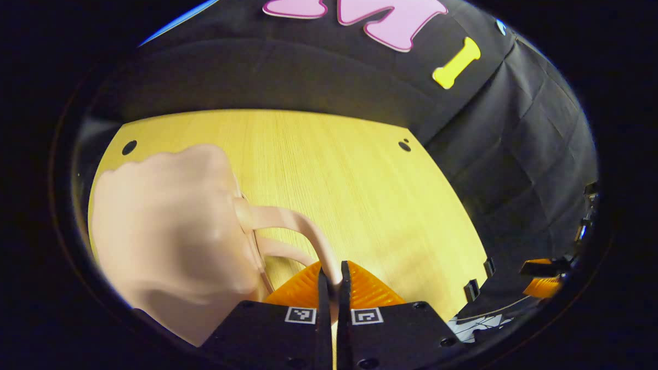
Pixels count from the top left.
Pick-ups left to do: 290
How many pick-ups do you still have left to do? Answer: 290 pick-ups
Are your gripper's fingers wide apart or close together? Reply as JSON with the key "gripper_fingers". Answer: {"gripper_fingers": "close together"}
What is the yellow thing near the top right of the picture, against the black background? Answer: a yellow letter I
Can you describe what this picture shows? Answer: A wide, fisheye view shows a gripper with orange-lined fingers at the handle of a pale pinkish-beige object on a light wooden table, with dark fabric and colourful letters behind it.
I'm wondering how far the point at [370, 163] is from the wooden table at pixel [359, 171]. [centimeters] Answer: Approx. 5 cm
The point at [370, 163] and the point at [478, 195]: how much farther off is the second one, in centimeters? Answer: Approx. 20 cm
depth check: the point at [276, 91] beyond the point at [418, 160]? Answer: No
